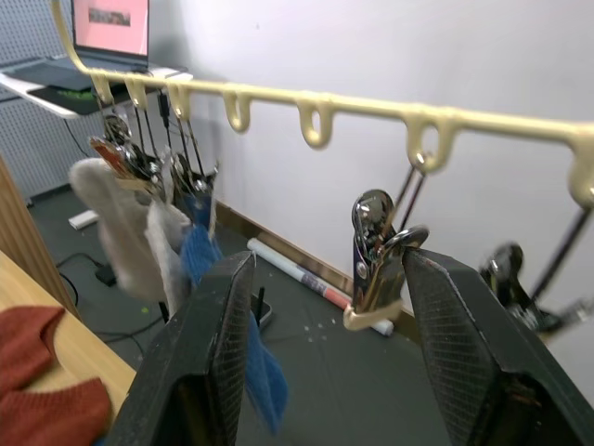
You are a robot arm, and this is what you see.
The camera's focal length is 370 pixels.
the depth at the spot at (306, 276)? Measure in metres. 1.311m
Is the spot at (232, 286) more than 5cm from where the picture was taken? yep
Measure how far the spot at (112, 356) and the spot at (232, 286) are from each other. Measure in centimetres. 33.0cm
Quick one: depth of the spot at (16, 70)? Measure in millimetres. 1162mm
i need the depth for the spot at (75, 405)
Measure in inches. 11.5in
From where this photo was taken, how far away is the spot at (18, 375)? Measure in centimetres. 31.6cm
